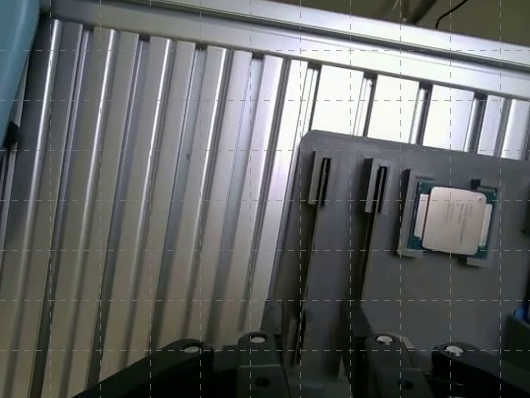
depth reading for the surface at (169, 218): 28.1 cm.
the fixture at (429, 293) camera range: 26.5 cm.
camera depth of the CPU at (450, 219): 24.9 cm.
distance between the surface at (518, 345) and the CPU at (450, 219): 9.6 cm.
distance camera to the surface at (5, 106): 23.9 cm.
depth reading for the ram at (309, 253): 26.6 cm.
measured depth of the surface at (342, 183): 26.5 cm.
